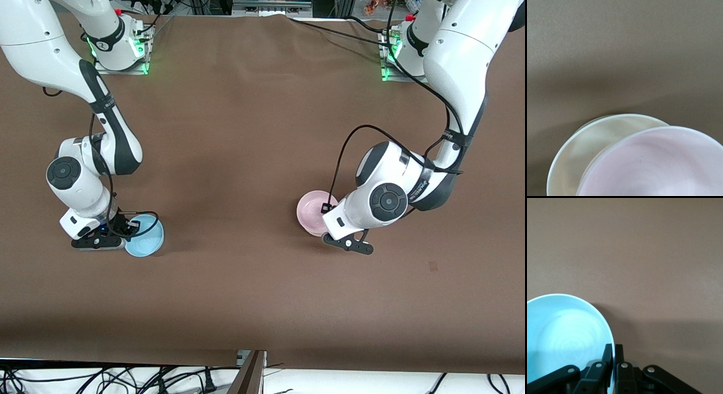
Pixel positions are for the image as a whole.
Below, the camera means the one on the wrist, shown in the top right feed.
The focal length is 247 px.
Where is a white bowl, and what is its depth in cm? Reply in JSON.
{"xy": [588, 149], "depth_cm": 21.5}
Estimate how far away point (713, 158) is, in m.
0.17
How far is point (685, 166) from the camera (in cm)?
19.0
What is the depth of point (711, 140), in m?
0.15
